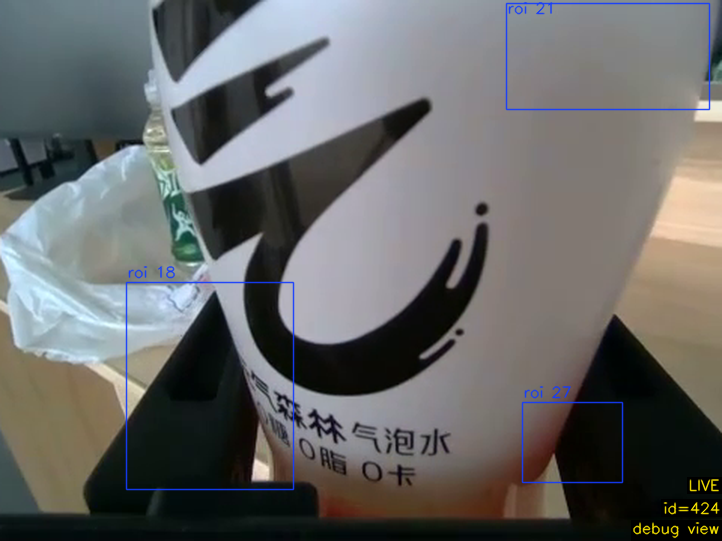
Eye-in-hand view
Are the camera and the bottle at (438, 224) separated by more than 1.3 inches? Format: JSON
{"estimate": true}
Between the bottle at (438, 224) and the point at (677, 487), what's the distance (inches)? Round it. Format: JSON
{"estimate_in": 2}
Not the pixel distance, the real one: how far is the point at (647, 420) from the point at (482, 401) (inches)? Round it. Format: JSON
{"estimate_in": 1}
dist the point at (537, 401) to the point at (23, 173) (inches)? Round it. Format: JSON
{"estimate_in": 61}
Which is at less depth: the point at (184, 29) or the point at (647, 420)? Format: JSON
{"estimate": "point at (184, 29)"}
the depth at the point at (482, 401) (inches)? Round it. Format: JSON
{"estimate_in": 3}
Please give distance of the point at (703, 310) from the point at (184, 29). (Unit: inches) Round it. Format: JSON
{"estimate_in": 21}
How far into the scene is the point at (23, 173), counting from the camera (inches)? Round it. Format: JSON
{"estimate_in": 50}
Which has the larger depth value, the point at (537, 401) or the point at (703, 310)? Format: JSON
{"estimate": "point at (703, 310)"}
